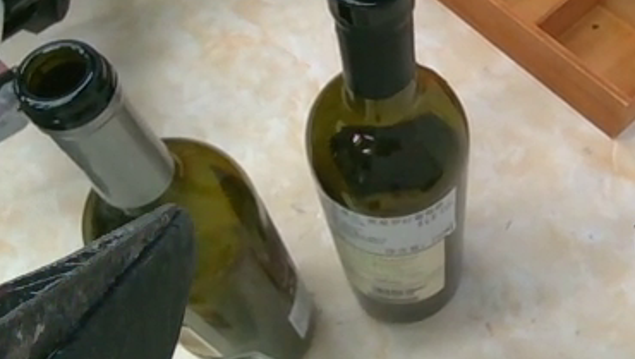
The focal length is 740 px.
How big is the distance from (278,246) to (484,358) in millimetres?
170

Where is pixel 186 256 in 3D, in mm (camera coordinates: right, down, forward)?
(-25, 15, 152)

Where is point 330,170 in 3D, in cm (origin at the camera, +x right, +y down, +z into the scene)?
(0.7, -0.4, 32.4)

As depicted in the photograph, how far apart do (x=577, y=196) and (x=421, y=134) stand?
238 mm

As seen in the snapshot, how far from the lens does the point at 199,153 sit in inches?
12.72

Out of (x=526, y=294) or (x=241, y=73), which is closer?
(x=526, y=294)

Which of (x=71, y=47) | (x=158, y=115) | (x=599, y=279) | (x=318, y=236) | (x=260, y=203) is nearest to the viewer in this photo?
(x=71, y=47)

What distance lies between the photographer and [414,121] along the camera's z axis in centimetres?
30.4

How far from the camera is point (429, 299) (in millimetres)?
446

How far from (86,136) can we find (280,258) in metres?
0.15

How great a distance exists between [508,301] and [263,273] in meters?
0.19

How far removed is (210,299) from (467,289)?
0.21 m

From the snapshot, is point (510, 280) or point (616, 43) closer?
point (510, 280)

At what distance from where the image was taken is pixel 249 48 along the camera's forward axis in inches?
23.52

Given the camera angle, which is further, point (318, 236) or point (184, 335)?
point (318, 236)

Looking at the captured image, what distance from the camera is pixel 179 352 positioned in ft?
1.64

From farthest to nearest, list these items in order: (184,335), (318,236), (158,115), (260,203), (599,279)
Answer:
1. (158,115)
2. (318,236)
3. (599,279)
4. (184,335)
5. (260,203)

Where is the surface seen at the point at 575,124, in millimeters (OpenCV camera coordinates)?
(190, -40, 524)

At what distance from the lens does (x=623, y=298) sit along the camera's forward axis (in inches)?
18.28

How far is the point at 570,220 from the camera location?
1.615 ft

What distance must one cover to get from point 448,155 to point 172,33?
14.21 inches

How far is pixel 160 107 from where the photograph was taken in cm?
58.4

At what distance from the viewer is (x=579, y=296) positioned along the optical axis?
470 mm
